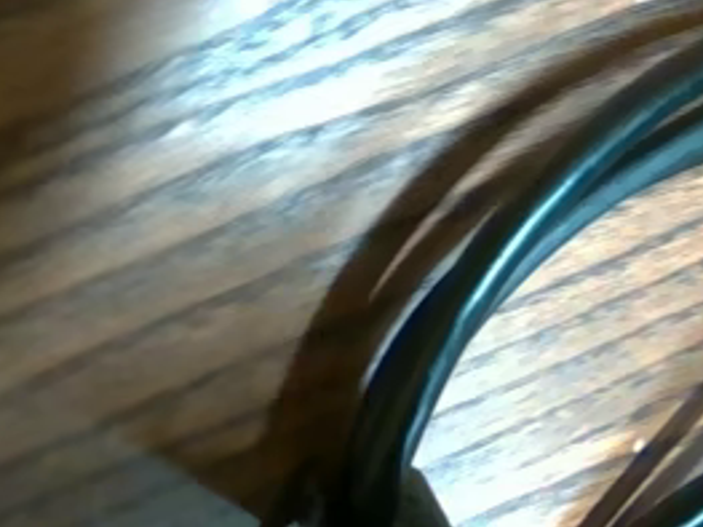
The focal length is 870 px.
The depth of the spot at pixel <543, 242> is 8.9 cm.
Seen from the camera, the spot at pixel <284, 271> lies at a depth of 8.6 cm.
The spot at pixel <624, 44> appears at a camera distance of 8.7 cm.
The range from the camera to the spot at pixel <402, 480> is 8.8 cm.
